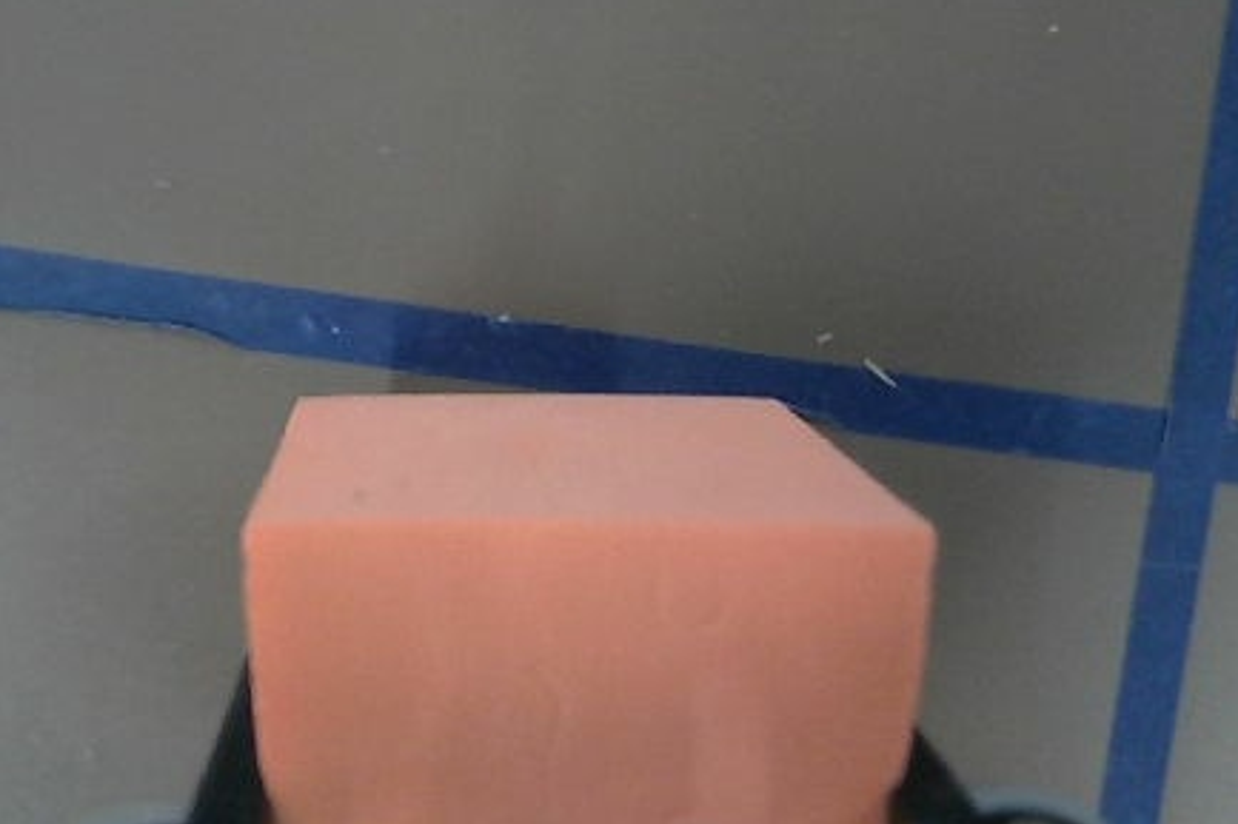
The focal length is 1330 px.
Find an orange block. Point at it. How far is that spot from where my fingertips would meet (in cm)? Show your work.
Where the fingertips would meet: at (549, 718), depth ≈ 16.0 cm
Orange block: at (589, 651), depth ≈ 12.0 cm
Ahead = object depth − fingertip depth = 12.0 − 16.0 = -4.0 cm
Right of the fingertips ≈ 0.1 cm
Down from the fingertips ≈ -2.0 cm
Distance = √(ahead² + right² + down²) = √((-4.0)² + 0.1² + (-2.0)²) = 4.5 cm
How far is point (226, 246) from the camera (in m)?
0.190
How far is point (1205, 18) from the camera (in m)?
0.196
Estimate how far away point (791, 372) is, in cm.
19.5
